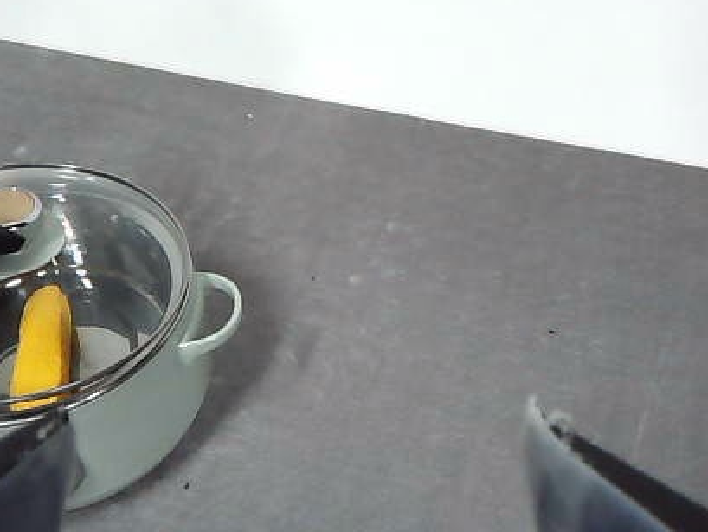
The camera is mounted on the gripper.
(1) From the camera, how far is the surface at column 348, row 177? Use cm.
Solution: 83.7 cm.
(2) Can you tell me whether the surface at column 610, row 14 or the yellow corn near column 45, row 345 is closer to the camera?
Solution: The yellow corn near column 45, row 345.
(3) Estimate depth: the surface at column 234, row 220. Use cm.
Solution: 78.3 cm.
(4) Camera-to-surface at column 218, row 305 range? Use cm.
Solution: 67.5 cm.
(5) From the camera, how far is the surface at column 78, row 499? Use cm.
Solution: 52.1 cm.
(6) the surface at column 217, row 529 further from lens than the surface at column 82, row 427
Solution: Yes.
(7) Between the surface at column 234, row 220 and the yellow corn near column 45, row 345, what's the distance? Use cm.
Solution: 26.9 cm.
